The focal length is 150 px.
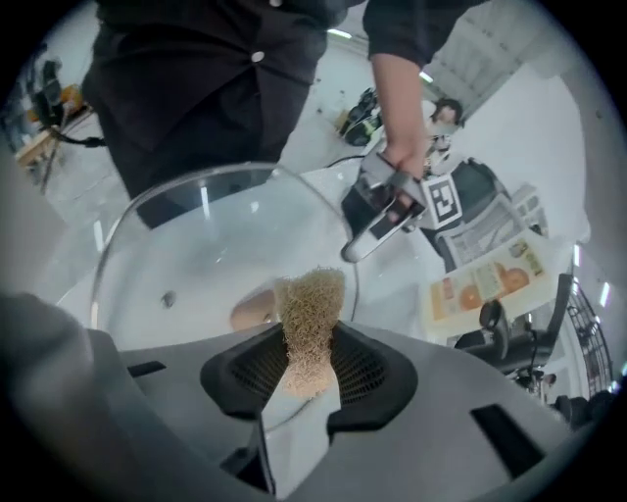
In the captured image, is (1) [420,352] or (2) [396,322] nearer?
(1) [420,352]

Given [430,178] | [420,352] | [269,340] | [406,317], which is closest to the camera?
[420,352]

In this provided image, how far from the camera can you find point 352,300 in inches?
12.47

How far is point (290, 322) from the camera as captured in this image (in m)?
0.095

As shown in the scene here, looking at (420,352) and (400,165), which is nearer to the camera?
(420,352)

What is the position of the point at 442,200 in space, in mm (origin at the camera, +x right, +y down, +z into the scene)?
(175, -65, 157)

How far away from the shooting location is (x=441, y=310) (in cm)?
18.2

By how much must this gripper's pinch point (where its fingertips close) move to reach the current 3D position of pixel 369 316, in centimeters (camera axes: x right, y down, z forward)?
(12.4, 8.4, 16.9)

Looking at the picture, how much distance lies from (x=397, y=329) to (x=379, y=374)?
0.674 ft

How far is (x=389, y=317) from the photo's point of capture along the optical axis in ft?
0.799

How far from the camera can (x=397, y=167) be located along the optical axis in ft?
0.552

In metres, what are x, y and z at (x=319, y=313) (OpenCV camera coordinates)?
(0.005, 0.043, 0.094)

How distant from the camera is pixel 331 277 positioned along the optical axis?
9.7 centimetres

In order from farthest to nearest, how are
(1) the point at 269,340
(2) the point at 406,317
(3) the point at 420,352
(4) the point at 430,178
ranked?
(2) the point at 406,317
(4) the point at 430,178
(1) the point at 269,340
(3) the point at 420,352

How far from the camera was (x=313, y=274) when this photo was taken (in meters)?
0.098

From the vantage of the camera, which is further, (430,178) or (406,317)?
(406,317)

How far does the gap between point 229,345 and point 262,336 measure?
20mm

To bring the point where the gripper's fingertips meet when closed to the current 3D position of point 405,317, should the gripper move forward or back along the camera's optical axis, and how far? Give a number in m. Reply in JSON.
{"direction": "forward", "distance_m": 0.114}

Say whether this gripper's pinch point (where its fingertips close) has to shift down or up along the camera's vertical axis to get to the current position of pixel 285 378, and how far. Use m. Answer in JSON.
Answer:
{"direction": "down", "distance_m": 0.054}

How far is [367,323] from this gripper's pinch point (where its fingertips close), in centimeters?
21.3

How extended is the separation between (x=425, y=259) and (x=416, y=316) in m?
0.185

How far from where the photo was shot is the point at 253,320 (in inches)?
5.82

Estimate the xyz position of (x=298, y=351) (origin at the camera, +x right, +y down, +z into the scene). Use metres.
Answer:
(-0.010, 0.077, 0.098)

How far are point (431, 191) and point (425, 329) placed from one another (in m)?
0.216

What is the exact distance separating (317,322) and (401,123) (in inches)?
9.88

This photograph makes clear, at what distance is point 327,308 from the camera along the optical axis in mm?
94

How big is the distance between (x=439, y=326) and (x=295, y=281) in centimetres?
25.0
